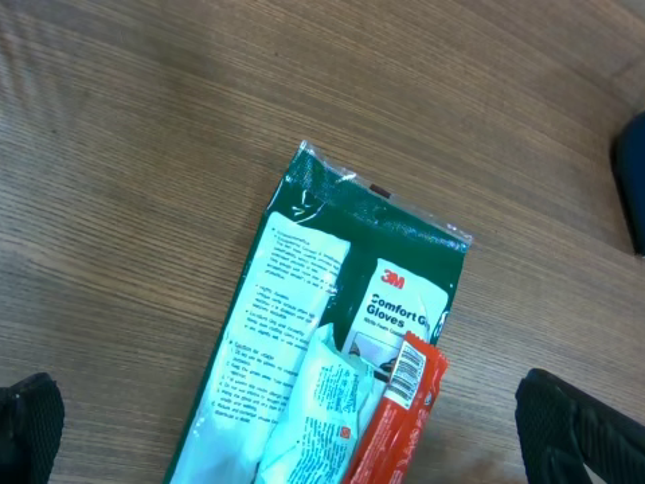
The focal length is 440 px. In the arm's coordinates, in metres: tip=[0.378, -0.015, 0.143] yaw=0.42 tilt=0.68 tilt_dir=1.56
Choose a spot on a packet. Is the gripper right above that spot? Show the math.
Packet: pixel (352, 266)
Where the gripper would land: (198, 345)
Gap right in the picture ≈ 0.088 m
Gap up in the picture ≈ 0.045 m
Picture right, in the arm's axes = (cos(yaw), sin(yaw)) = (cos(0.42), sin(0.42)) = (0.913, 0.408)
Picture up, in the arm's axes = (-sin(yaw), cos(yaw)) = (-0.408, 0.913)
Move = gap right × picture right + gap up × picture up = 0.088 × (0.913, 0.408) + 0.045 × (-0.408, 0.913) = (0.062, 0.077) m
New position = tip + move = (0.378, -0.015) + (0.062, 0.077) = (0.440, 0.062) m
Distance to move = √(0.062² + 0.077²) = 0.099 m
Lined up (within 0.02 m)? 0.099 ≥ 0.02, so no
